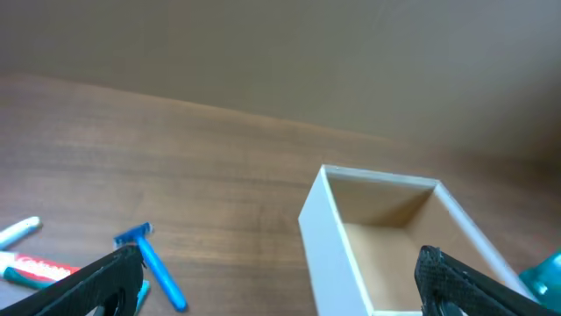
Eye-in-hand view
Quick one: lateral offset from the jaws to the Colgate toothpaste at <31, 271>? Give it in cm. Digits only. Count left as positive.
+23.4
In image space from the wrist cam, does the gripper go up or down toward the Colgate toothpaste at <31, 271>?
down
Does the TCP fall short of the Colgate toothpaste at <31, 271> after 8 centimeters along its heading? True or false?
true
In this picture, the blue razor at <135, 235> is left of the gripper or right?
left
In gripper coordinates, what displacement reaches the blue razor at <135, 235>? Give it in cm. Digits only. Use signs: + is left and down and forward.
+16.6, +14.9, +18.1
